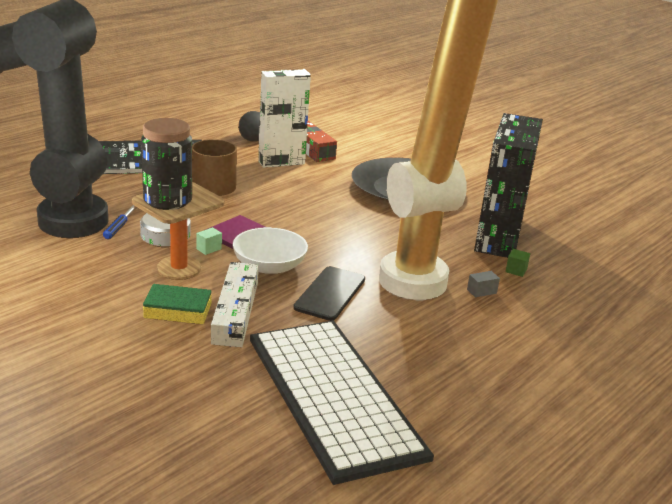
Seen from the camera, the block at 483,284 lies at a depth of 4.5 feet.
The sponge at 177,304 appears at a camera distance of 4.1 feet.
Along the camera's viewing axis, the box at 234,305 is 4.1 feet out.
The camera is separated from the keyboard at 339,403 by 3.6 feet.
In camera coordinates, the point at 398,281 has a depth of 4.4 feet.
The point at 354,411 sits 3.6 feet from the camera.
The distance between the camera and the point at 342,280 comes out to 4.5 feet.
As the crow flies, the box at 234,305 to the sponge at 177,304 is 0.3 feet.
